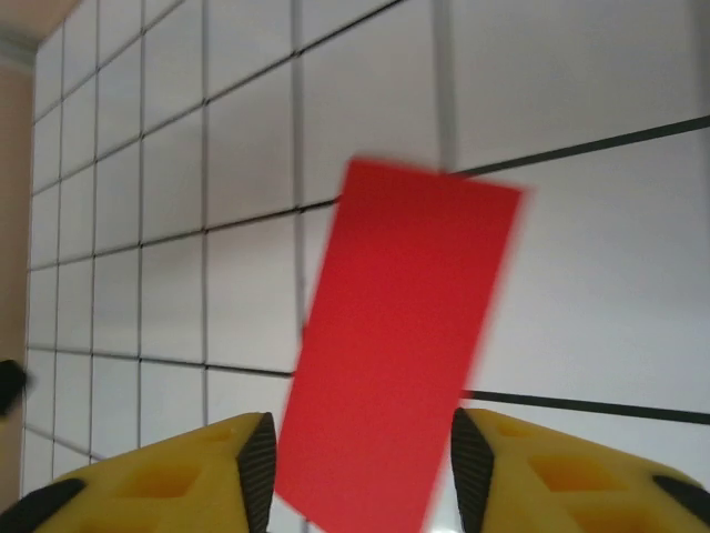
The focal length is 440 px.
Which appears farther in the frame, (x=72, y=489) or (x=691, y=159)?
(x=691, y=159)

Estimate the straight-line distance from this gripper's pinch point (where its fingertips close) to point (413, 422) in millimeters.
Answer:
129

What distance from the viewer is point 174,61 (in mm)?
367

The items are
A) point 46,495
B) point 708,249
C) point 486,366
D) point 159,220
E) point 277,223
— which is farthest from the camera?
point 159,220

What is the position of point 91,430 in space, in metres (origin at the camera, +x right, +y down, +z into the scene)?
(-0.266, 0.160, 0.438)

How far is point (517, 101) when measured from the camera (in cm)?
18.8

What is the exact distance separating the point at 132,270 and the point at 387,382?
0.287 metres

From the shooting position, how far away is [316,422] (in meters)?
0.251

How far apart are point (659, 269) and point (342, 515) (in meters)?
0.195

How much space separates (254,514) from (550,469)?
50mm

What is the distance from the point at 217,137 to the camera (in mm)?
324

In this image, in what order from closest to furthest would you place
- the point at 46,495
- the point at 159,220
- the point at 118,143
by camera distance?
the point at 46,495 < the point at 159,220 < the point at 118,143

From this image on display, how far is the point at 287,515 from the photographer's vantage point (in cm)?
26.3

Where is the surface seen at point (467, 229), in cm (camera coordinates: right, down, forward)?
(5.2, -1.9, 20.0)

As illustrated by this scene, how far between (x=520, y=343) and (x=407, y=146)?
0.110 m

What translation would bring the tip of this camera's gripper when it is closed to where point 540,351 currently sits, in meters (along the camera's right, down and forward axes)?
(0.074, -0.002, 0.085)

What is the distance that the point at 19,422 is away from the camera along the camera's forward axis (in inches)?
22.71

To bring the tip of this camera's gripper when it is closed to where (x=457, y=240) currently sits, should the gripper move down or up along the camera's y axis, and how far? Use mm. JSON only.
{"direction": "up", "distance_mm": 49}

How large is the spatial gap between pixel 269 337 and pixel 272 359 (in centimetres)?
1.4

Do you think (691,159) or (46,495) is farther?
(691,159)

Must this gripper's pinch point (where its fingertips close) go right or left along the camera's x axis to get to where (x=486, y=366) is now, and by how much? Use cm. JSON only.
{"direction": "right", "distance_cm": 5.6}

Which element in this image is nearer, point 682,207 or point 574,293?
point 682,207

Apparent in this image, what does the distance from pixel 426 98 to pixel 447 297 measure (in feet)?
0.323

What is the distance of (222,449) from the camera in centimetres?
7.3

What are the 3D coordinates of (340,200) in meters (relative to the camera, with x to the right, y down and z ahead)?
(-0.008, -0.040, 0.248)

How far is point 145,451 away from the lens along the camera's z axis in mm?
72

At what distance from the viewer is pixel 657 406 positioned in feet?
0.503
